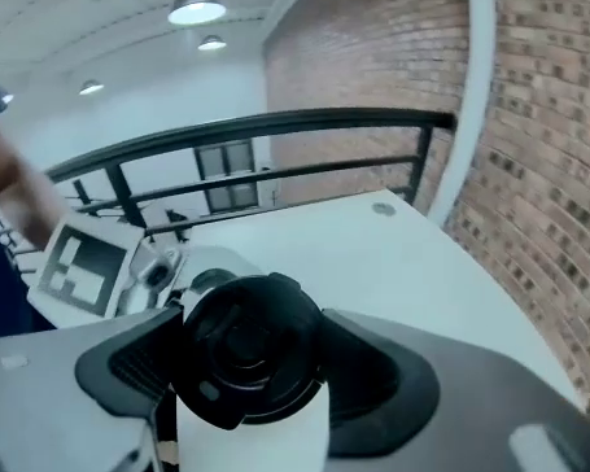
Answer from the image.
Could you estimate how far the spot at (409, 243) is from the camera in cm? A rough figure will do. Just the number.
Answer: 42
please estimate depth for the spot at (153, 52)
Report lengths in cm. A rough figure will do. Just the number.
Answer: 240
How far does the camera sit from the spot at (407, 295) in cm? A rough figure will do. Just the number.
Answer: 32
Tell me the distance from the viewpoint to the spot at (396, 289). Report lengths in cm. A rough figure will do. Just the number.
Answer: 33
